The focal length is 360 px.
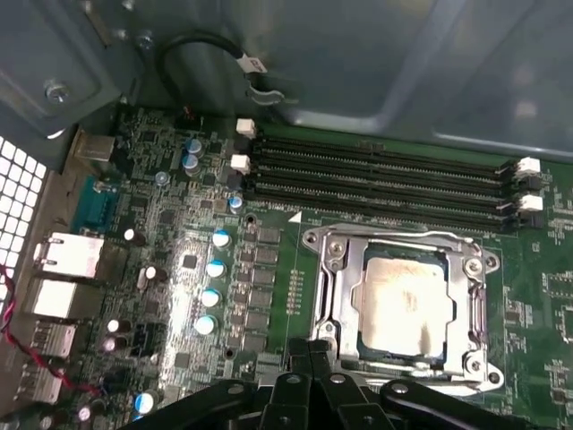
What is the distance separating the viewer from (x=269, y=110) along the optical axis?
19.2 cm

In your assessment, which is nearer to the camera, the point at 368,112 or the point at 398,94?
the point at 398,94

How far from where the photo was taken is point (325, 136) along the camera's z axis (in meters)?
0.20

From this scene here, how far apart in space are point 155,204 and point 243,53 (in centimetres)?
8.7

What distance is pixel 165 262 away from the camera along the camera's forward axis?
0.18 meters

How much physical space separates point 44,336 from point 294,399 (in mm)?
116

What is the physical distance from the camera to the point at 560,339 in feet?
0.57

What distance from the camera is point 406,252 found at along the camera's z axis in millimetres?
180

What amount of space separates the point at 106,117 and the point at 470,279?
0.20m

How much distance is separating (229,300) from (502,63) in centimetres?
15.5

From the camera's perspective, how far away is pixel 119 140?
0.19 m

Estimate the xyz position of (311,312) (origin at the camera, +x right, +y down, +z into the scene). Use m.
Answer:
(0.013, 0.045, 0.173)

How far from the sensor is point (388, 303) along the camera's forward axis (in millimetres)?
168

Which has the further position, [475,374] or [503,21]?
[475,374]

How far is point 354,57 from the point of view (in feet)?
0.49

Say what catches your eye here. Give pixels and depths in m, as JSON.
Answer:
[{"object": "thin metal lever", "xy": [411, 234], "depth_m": 0.184}, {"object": "cpu cover", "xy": [343, 291], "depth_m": 0.170}]

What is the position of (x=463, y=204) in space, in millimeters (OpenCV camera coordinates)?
(96, -8, 189)

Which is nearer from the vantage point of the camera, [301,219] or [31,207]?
[31,207]
